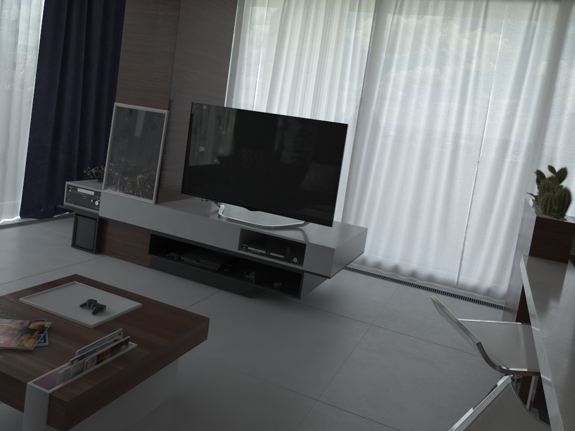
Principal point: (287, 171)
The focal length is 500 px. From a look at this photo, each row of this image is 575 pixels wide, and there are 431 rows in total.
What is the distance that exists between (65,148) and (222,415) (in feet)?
12.1

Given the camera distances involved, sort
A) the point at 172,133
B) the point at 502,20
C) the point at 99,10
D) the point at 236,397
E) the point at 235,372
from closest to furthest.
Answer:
the point at 236,397
the point at 235,372
the point at 172,133
the point at 502,20
the point at 99,10

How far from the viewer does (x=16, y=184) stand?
14.8 feet

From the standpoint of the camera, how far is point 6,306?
2.05 metres

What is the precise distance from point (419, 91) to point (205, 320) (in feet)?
9.80

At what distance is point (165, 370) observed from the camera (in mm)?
2093

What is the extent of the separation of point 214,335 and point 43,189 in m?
2.84

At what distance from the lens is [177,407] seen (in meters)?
2.10

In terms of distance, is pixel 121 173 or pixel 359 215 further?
pixel 359 215

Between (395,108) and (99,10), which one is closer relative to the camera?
(395,108)

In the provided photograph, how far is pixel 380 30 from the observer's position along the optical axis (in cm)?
448

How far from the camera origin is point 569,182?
3.94 meters

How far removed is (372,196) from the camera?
457 cm

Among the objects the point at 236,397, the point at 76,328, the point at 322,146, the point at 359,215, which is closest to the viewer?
the point at 76,328

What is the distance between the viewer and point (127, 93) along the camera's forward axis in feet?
12.4

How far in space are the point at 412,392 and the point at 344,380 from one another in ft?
1.13

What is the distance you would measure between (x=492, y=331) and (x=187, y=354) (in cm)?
152

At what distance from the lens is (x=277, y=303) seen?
11.2ft

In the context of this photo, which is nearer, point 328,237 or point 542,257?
point 542,257

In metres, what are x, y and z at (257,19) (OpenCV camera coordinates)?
(-0.30, -1.53, 5.00)

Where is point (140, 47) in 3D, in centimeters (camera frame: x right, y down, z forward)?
(-111, -93, 372)

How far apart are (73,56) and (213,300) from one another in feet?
9.75

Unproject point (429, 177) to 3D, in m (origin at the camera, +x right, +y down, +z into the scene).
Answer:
(1.26, 0.06, 4.40)
